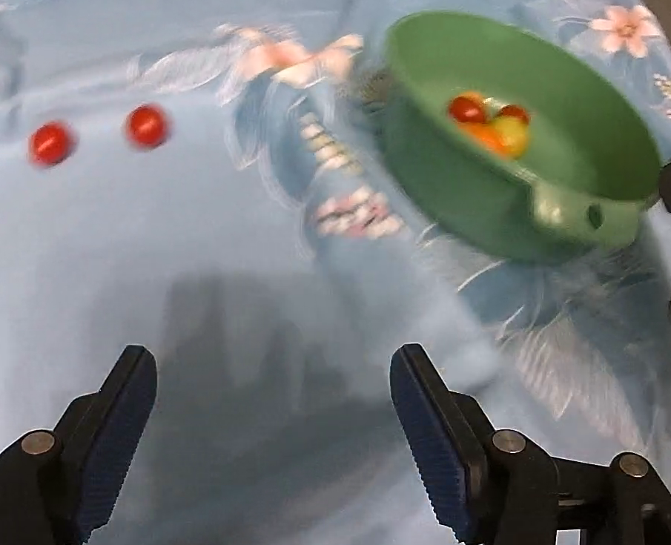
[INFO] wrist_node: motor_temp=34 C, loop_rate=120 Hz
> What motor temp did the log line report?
34 C
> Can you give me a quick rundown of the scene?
The gripper's two dark fingers are open over a pale blue cloth with a floral pattern. Two round red items sit on the cloth at the upper left. At the upper right is a green container with a few small red, orange and yellow items inside.
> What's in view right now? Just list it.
A green bowl-like container, small red, orange and yellow tomato-like items, a blue floral cloth and two dark gripper fingers.
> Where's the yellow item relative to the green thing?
Inside it.
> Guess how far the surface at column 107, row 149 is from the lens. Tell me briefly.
Looks like 10.1 inches.
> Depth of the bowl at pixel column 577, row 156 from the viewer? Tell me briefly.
Roughly 12.9 inches from the viewpoint.
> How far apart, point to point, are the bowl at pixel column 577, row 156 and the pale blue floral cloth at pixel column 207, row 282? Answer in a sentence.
The distance is about 11.9 inches.
